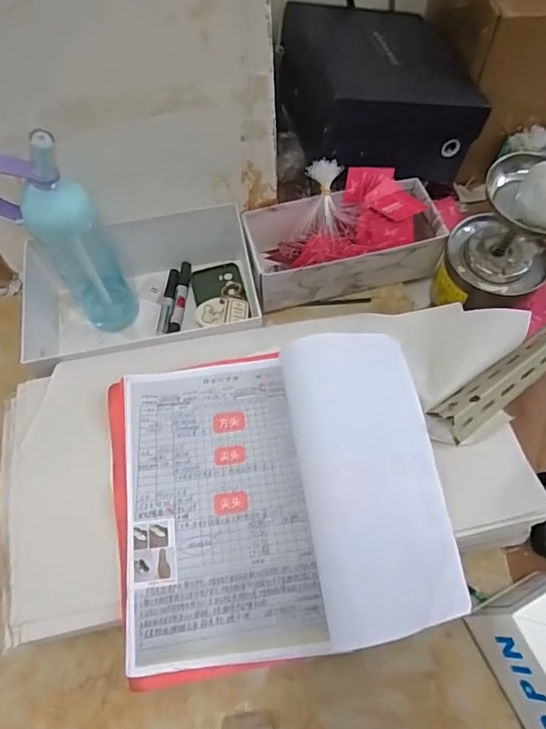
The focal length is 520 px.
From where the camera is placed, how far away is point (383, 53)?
77.7cm

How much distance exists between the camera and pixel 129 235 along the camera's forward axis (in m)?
0.793

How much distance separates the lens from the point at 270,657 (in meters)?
0.478

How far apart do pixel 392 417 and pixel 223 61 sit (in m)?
0.425

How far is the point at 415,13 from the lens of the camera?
2.998 feet

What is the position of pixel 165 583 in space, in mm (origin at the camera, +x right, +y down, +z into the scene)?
(-106, 217, 510)

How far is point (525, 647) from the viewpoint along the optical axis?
48.8cm

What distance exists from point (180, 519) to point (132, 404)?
0.139 metres

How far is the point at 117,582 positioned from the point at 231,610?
121 mm

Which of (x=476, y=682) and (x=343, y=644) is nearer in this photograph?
(x=343, y=644)

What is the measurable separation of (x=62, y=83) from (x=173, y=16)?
0.440ft

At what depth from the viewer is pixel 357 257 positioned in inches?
28.36

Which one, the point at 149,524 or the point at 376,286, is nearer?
the point at 149,524

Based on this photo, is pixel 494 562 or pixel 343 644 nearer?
pixel 343 644

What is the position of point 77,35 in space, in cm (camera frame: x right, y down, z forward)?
(-19.2, -32.3, 50.5)

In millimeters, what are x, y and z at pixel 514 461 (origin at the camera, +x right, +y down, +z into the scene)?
(260, 104, 558)

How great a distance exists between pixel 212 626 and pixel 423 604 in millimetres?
200

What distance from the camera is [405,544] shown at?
0.491 metres

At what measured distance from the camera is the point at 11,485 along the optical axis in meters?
0.558

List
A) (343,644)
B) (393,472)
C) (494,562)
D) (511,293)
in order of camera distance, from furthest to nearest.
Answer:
(511,293) → (494,562) → (393,472) → (343,644)

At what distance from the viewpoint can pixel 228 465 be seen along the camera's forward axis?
55.5 centimetres

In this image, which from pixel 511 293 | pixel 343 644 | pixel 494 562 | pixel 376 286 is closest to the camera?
pixel 343 644

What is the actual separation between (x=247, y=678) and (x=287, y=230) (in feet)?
1.915
